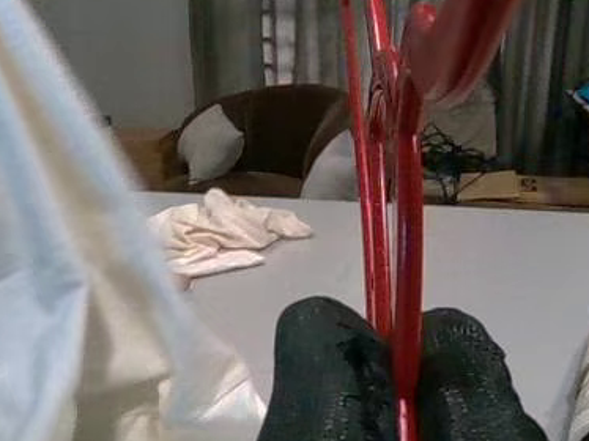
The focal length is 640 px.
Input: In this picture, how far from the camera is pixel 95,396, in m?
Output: around 0.296 m
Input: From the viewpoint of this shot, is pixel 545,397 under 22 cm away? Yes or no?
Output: no
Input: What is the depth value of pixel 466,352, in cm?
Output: around 7.8 cm
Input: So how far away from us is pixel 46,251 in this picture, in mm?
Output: around 283 mm
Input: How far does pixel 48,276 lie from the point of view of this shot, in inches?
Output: around 11.3 in
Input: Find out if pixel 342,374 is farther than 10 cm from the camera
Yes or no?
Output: no
